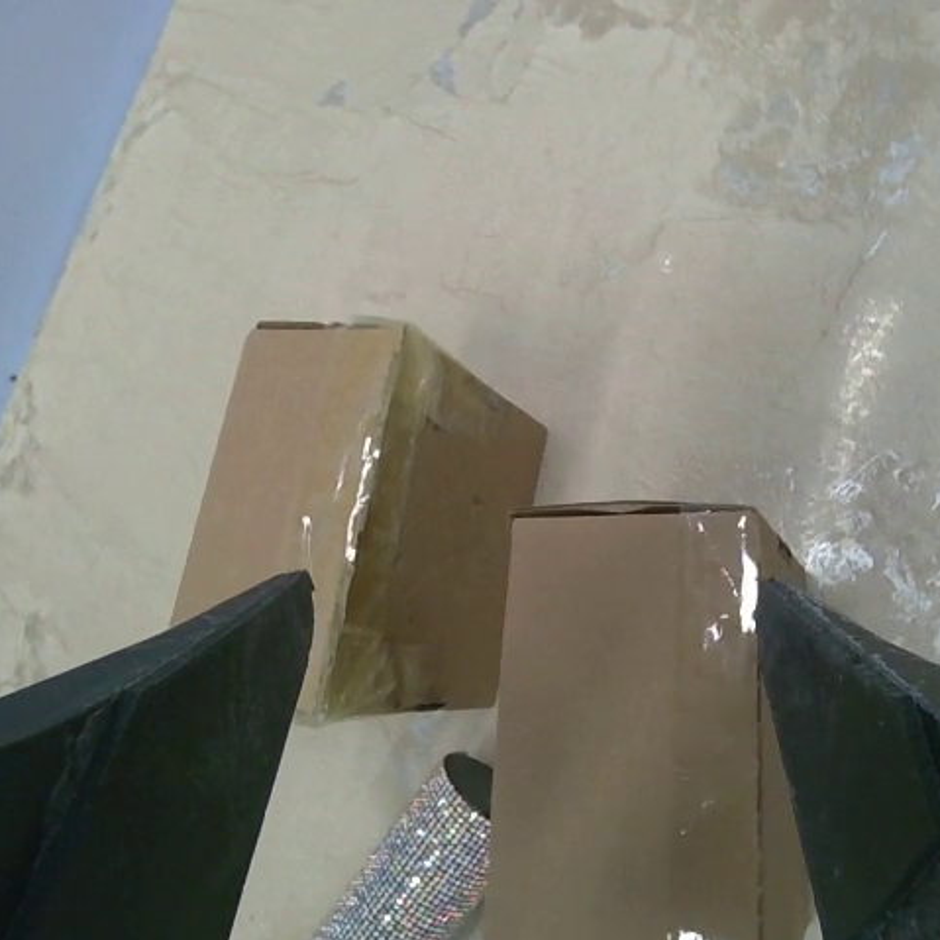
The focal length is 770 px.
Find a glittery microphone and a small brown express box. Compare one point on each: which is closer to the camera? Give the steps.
Glittery microphone: at (420, 884), depth ≈ 24.3 cm
Small brown express box: at (373, 470), depth ≈ 21.1 cm
Compare the depths: 21.1 < 24.3
Closer: small brown express box
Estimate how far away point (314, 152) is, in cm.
40.5
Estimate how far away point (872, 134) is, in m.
0.283
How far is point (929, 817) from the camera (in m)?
0.081
